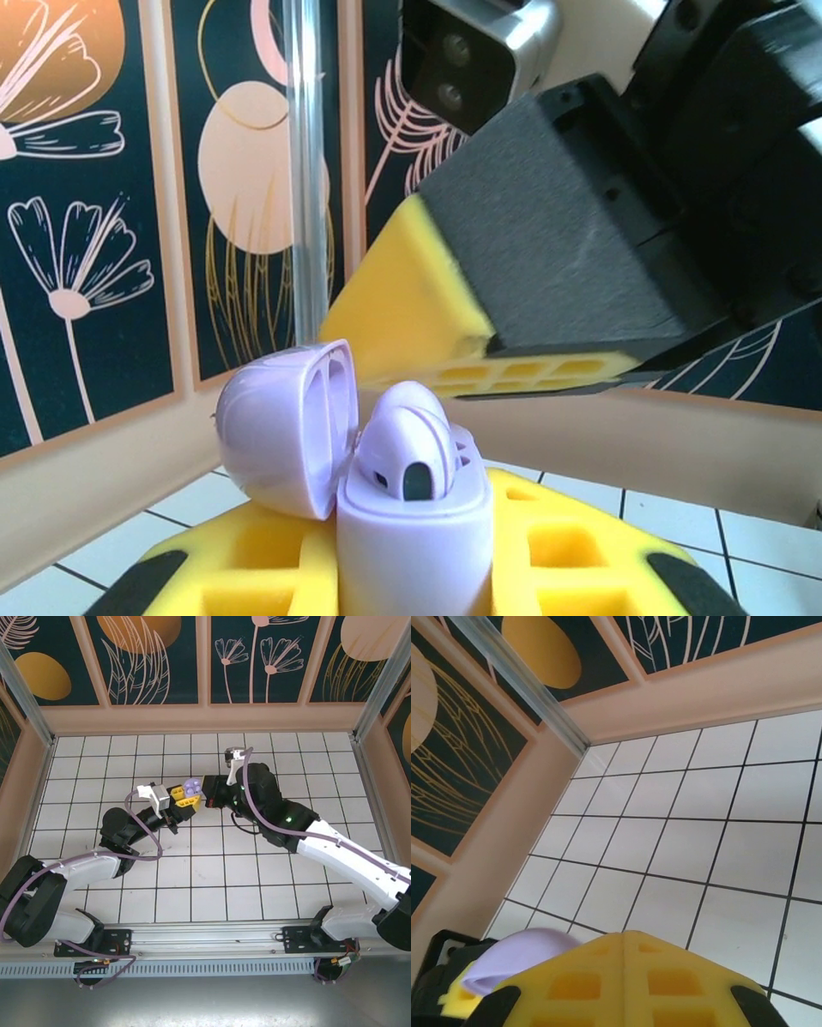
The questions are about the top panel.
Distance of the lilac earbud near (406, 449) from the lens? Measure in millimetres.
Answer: 61 mm.
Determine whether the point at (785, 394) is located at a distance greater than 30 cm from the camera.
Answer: Yes.
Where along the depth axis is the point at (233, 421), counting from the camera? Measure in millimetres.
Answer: 67 mm.
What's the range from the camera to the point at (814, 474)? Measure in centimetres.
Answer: 60.3 cm.
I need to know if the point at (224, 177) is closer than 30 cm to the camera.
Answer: No.
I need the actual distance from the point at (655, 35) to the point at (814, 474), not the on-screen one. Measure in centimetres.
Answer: 70.9 cm.
